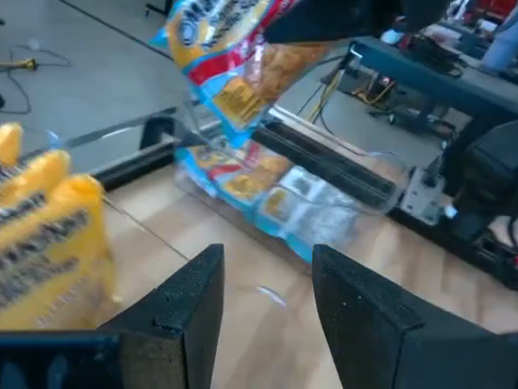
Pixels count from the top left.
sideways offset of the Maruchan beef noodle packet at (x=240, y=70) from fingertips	0.3 inches to the left
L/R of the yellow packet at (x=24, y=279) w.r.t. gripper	left
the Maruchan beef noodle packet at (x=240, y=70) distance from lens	10.7 inches
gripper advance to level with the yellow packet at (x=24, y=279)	2.5 inches
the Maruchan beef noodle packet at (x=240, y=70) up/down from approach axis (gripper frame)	2.2 inches up
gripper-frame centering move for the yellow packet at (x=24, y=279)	4.9 inches to the left, 2.0 inches down
